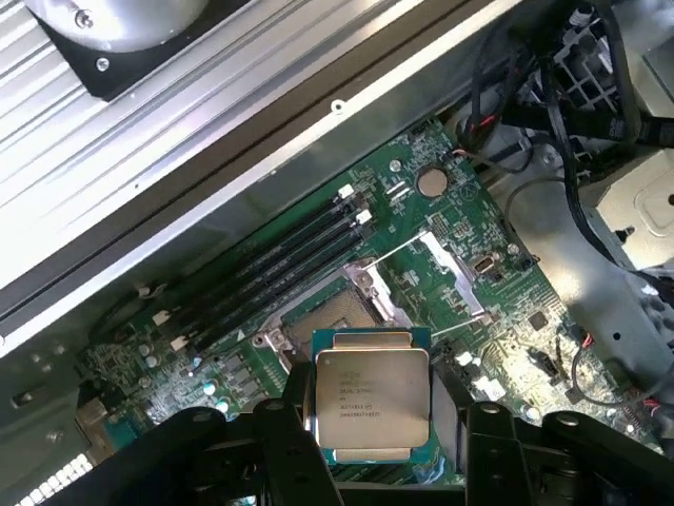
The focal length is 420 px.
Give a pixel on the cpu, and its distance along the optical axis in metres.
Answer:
[371, 395], 0.136 metres

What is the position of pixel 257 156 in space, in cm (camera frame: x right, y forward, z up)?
(-2.6, 13.6, 3.3)

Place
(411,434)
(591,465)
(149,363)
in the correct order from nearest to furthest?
(591,465) → (411,434) → (149,363)

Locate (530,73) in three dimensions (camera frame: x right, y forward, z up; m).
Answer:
(0.128, 0.271, 0.122)

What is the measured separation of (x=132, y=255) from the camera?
13.5 cm

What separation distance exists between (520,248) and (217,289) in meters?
0.21

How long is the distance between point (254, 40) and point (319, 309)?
201 millimetres

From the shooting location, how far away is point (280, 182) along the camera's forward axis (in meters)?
0.21

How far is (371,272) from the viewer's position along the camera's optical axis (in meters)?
0.27

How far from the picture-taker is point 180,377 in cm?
28.7

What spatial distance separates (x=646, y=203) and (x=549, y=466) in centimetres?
17.3

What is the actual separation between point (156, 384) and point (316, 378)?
0.20 meters

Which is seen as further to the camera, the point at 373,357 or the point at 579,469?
the point at 373,357

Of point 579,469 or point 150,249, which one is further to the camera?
point 150,249

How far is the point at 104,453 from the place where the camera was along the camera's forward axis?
0.26 metres

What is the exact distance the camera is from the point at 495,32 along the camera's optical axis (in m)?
0.19

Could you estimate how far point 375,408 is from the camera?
0.14 m

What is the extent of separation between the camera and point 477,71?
0.690 ft
